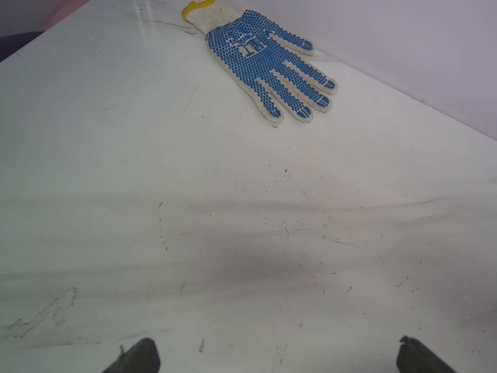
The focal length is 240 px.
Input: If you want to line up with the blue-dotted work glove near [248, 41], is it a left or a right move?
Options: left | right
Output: left
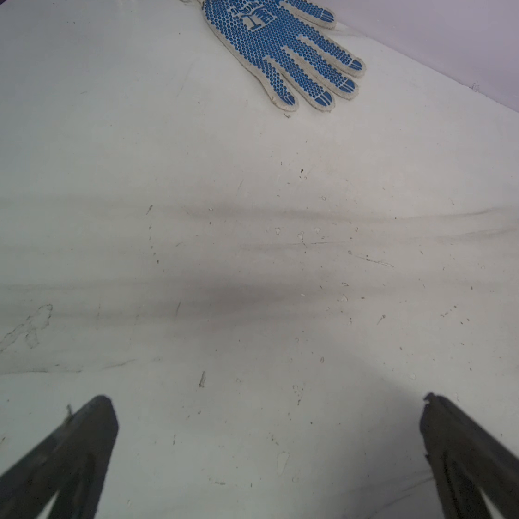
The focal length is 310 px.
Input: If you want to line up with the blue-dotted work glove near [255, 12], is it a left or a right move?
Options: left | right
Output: left
